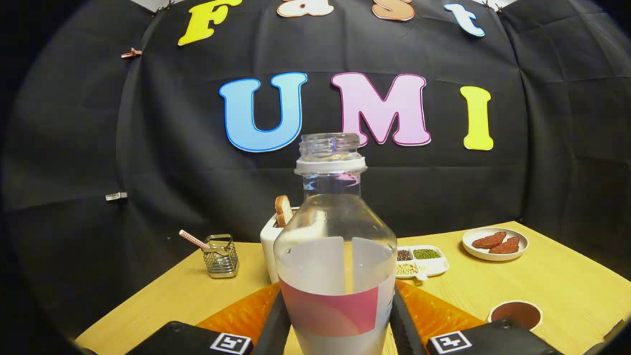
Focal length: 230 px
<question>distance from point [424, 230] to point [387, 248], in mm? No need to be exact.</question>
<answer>788 millimeters</answer>
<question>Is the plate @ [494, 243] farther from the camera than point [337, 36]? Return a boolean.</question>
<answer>false</answer>
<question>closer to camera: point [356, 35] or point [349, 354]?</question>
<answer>point [349, 354]</answer>
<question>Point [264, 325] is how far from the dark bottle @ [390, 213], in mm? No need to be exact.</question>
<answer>no dark bottle in view</answer>
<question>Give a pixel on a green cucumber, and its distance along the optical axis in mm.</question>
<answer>not in view</answer>
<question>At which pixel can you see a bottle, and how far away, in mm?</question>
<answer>[336, 277], 91 millimeters</answer>
